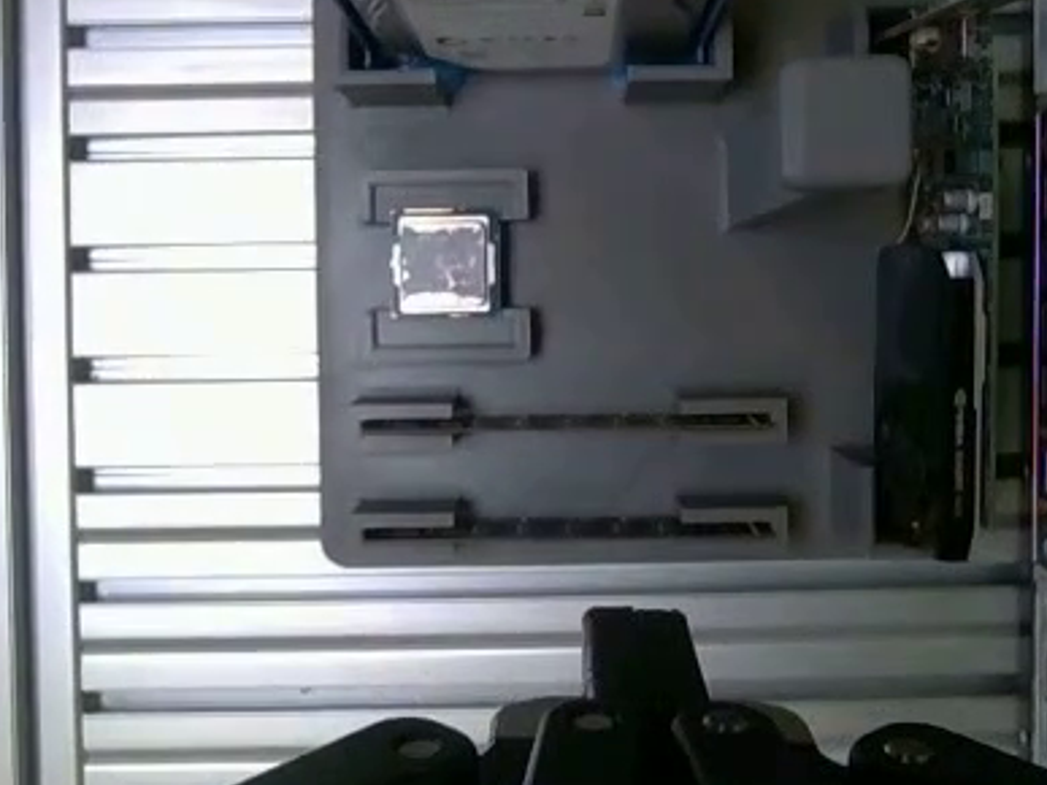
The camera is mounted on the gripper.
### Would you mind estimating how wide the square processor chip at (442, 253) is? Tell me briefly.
Roughly 3.4 centimetres.

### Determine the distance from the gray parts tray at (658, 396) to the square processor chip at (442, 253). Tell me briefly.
~8.9 centimetres

